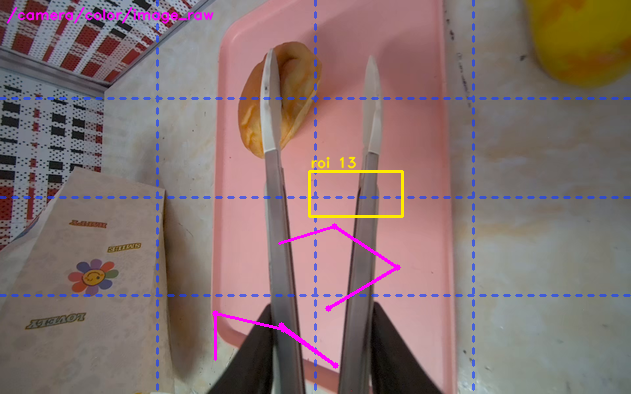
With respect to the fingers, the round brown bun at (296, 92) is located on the left.
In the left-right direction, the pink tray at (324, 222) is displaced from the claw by 0.7 cm to the right.
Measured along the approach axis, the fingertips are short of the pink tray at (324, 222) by 12.0 cm.
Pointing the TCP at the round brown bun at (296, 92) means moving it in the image up.
